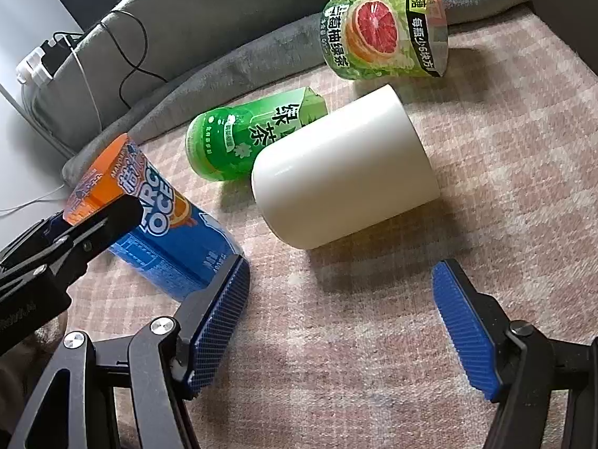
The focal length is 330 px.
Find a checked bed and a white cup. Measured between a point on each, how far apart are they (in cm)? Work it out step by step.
Checked bed: at (520, 172), depth ≈ 18.4 cm
White cup: at (344, 166), depth ≈ 16.4 cm
Offset in the image plane ≈ 11.3 cm
Depth offset = 18.4 − 16.4 = 2.0 cm
Straight-line distance = √(offset in the image plane² + depth offset²) = √(11.3² + 2.0²) = 11.5 cm
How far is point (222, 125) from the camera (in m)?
0.25
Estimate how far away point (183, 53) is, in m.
0.39
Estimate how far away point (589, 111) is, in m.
0.18
